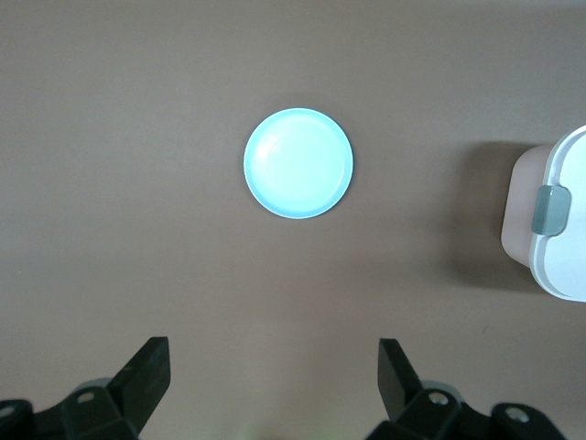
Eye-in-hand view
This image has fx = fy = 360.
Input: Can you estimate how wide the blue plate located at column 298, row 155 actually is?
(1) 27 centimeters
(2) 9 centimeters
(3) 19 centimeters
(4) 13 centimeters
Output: 3
